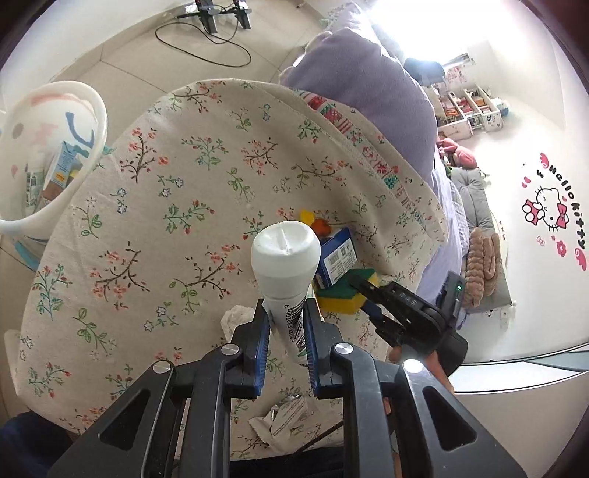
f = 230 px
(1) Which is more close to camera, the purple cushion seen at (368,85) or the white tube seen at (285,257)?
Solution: The white tube is nearer the lens.
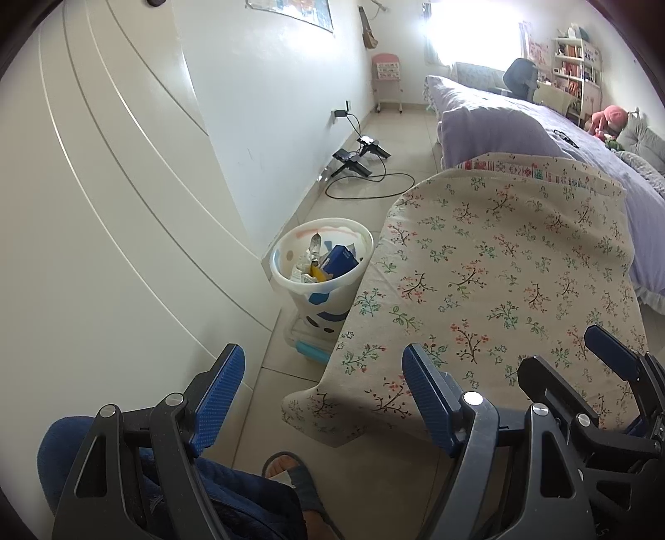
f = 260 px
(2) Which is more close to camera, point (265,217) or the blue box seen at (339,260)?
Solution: The blue box seen at (339,260) is nearer the lens.
